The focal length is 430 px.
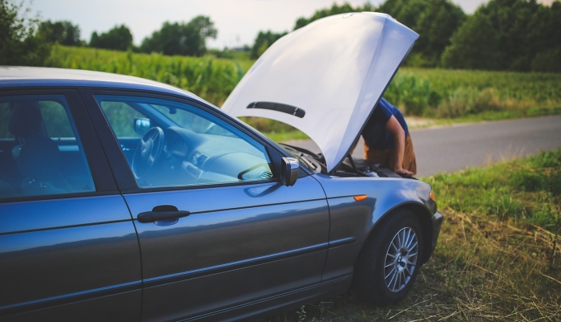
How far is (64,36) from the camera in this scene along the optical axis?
8.38 m

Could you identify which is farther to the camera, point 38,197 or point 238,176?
point 238,176

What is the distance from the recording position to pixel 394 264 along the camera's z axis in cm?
324

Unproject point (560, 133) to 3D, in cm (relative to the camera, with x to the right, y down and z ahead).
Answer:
(782, -76, 1202)

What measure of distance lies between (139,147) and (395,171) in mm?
2453

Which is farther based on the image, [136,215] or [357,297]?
[357,297]

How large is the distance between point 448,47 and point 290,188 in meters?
68.0

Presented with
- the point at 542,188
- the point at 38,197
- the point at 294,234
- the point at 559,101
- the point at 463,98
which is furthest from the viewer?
the point at 559,101

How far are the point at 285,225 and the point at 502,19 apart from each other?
70.9 meters

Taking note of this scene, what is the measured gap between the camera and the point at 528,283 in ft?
12.0

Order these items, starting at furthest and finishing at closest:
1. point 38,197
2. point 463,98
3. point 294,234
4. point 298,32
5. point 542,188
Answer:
point 463,98, point 542,188, point 298,32, point 294,234, point 38,197

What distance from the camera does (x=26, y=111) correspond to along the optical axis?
2.15 m

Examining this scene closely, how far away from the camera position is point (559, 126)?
1345 centimetres

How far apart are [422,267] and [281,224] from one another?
2060 millimetres

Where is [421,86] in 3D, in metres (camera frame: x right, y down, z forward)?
(5.84, -3.08, 17.78)

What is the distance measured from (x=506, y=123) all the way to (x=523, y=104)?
567 centimetres

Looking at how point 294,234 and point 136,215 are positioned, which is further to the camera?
point 294,234

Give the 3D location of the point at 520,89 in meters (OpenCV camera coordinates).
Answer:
(13.70, -4.07, 24.58)

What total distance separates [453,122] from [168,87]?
13.2 m

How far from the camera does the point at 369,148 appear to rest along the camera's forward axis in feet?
15.5

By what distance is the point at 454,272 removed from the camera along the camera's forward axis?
3.93 meters

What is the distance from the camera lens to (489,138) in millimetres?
11047

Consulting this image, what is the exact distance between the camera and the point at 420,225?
3467 mm
